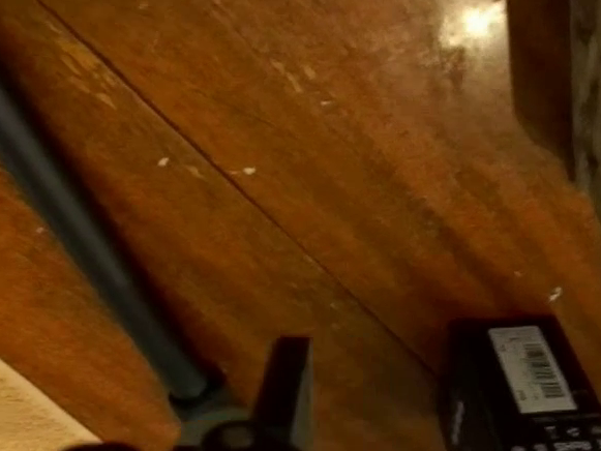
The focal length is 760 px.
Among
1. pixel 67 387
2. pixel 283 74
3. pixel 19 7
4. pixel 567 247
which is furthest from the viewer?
pixel 67 387

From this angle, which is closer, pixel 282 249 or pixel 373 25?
pixel 373 25

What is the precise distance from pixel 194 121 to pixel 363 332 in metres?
0.16

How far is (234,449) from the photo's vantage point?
110mm

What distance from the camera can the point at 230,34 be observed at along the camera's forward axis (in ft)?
1.09

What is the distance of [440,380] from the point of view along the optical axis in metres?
0.46

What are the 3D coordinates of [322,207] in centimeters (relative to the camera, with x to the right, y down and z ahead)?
(1.1, -0.9, 38.5)

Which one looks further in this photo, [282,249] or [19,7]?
[282,249]

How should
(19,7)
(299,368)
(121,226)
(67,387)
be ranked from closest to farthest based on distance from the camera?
(299,368) < (19,7) < (121,226) < (67,387)

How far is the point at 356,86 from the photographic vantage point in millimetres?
349

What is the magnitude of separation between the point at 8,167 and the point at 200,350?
14.9cm

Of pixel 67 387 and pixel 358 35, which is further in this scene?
pixel 67 387

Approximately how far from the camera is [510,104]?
1.181 ft

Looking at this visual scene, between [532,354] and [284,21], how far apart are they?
0.22 meters

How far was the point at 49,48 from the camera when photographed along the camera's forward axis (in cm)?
33.1

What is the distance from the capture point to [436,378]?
18.27 inches

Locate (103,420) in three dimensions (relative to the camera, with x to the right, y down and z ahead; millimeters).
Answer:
(-116, 117, 458)

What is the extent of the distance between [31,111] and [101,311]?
0.12 meters

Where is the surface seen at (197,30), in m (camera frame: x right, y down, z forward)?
(-0.042, -0.081, 0.330)

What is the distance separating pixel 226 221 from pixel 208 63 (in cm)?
8.3

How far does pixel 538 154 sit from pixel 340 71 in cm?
11.1

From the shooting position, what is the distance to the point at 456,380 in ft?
1.40

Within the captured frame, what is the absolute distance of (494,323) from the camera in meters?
0.43
